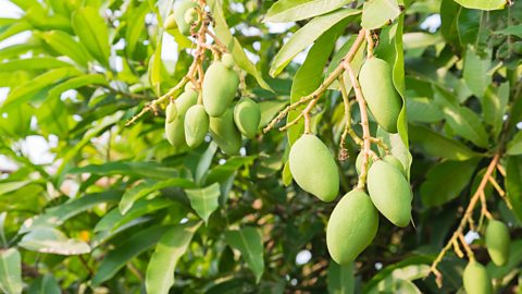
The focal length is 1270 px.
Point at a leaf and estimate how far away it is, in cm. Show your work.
Position in the image: (307, 37)
Endpoints: (270, 68), (351, 9)
Size in the image = √((351 − 270)² + (68 − 9)²) = 100 px
Actual size ≈ 13.5 cm
Depth = focal length × actual size ÷ size in the image = 1270 × 13.5 ÷ 100 = 171.4 cm
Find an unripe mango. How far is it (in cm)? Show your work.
Position in the image: (351, 227)
Endpoints: (338, 262), (363, 192)
Size in the image = √((363 − 338)² + (262 − 192)²) = 74 px
Actual size ≈ 9.0 cm
Depth = focal length × actual size ÷ size in the image = 1270 × 9.0 ÷ 74 = 154.5 cm
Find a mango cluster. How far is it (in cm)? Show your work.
Position in the image: (212, 111)
Endpoints: (169, 141), (249, 98)
Size in the image = √((249 − 169)² + (141 − 98)²) = 91 px
Actual size ≈ 12.3 cm
Depth = focal length × actual size ÷ size in the image = 1270 × 12.3 ÷ 91 = 171.7 cm
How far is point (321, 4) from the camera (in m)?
1.714
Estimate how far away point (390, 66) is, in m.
1.590
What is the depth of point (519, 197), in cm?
223.2
